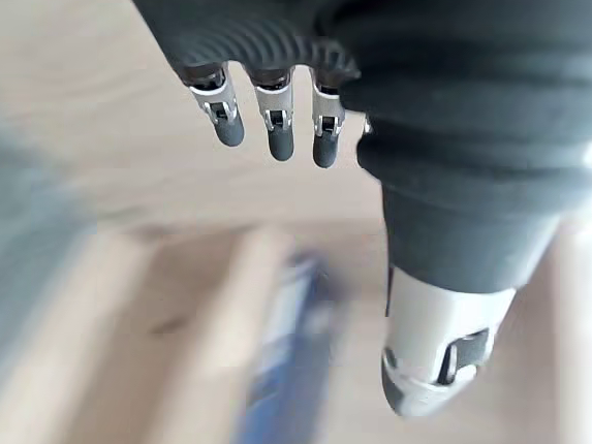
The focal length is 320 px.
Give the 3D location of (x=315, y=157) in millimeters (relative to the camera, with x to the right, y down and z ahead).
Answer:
(12, -38, 191)

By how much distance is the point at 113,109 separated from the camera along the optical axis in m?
0.509

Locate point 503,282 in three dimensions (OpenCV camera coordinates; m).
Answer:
(0.044, 0.013, 0.068)

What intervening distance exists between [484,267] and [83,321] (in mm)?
719

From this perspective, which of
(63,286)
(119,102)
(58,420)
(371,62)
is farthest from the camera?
(63,286)

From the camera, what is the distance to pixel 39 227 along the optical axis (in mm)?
603

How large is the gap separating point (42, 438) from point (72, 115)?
549 millimetres

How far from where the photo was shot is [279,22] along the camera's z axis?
68 millimetres

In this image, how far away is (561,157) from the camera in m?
0.052

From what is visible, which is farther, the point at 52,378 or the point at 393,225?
the point at 52,378

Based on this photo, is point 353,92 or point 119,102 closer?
point 353,92

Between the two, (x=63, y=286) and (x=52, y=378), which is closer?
(x=52, y=378)

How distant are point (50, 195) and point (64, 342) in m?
0.271

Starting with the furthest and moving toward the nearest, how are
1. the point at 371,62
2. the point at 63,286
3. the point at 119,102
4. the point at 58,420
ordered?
the point at 63,286, the point at 58,420, the point at 119,102, the point at 371,62

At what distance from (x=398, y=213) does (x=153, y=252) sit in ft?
2.425

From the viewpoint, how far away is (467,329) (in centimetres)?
7.6

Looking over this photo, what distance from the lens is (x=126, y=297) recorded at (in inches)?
26.45

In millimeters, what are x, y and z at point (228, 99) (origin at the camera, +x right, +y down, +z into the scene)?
(-30, -55, 149)

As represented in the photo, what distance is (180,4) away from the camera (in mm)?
73

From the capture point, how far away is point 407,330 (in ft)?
0.270

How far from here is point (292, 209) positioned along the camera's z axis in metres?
0.509

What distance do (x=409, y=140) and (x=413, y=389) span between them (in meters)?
0.072

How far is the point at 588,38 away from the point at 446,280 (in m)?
0.046
